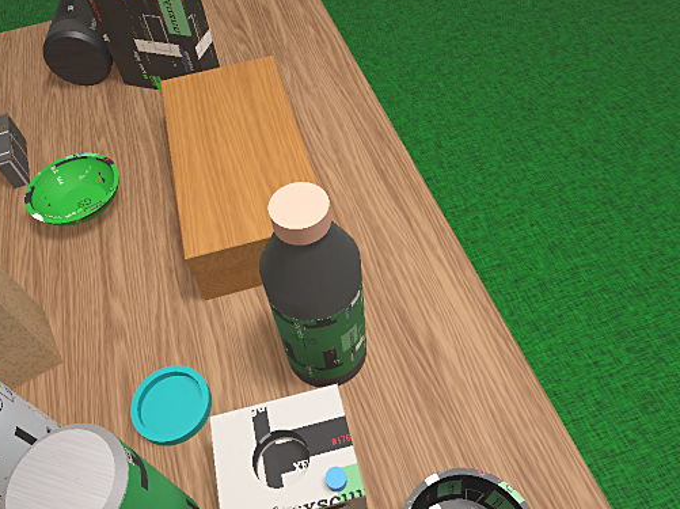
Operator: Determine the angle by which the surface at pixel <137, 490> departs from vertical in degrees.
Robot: ~0°
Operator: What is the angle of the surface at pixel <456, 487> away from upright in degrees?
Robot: ~6°
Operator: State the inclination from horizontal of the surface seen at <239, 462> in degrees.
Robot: ~0°
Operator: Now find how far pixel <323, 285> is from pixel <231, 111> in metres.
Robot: ~0.244 metres
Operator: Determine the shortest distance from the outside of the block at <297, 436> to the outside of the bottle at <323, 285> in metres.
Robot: ~0.018 metres
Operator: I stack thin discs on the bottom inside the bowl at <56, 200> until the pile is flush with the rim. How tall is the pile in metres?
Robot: ~0.021 metres
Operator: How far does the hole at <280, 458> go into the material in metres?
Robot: ~0.018 metres
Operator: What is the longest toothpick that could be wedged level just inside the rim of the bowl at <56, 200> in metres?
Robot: ~0.072 metres
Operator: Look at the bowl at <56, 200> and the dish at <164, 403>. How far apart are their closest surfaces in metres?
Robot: ~0.153 metres
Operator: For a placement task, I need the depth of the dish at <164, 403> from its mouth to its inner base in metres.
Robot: ~0.007 metres
